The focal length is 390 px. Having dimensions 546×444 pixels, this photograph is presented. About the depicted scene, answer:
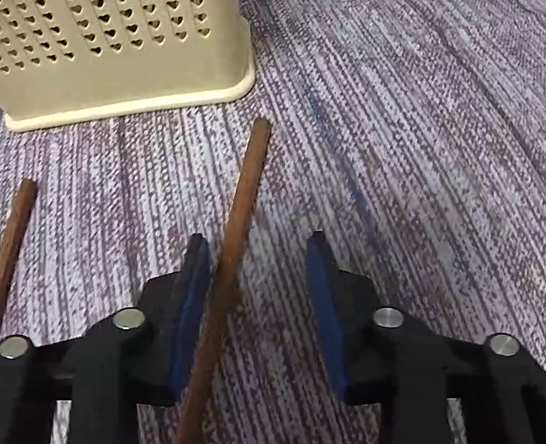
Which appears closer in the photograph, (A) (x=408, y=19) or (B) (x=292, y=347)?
(B) (x=292, y=347)

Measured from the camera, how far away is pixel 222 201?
0.144 metres

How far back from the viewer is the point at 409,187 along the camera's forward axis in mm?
142

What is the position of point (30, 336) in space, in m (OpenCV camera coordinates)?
(-0.088, 0.048, 0.123)

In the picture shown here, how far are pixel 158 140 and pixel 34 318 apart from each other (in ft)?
0.295

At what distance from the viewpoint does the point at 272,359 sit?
12.0 cm

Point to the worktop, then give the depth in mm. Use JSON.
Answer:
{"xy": [478, 89], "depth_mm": 160}

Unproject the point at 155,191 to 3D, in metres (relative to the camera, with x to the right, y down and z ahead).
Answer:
(-0.046, -0.011, 0.148)

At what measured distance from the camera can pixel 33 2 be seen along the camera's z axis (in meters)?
0.104

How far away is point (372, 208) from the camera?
5.48 inches

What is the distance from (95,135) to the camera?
0.161 meters

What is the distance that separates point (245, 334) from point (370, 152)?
83mm

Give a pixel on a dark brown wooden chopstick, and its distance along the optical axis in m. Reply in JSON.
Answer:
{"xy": [220, 287], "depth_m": 0.129}

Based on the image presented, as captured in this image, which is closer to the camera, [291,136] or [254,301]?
[254,301]

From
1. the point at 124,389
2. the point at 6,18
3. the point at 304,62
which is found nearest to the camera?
the point at 124,389

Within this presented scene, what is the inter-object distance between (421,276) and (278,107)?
0.090 metres

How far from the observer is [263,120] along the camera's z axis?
155mm

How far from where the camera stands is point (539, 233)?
12.8cm

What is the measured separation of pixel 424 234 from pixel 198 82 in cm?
10.9
